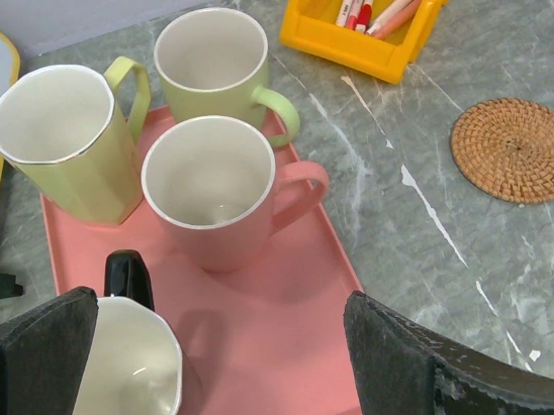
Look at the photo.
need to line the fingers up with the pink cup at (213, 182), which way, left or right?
Left, I think.
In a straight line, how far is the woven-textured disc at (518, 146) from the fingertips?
0.345 metres, roughly.
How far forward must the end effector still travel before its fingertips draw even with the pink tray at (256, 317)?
About 0.085 metres along the axis.
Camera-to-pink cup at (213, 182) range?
Estimated at 0.326 metres.
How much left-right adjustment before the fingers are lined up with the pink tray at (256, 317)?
I'd say 0.021 metres to the right.
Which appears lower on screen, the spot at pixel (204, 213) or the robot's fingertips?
The robot's fingertips are lower in the picture.
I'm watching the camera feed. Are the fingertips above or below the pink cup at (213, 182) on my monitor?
In the picture, the fingertips are below the pink cup at (213, 182).
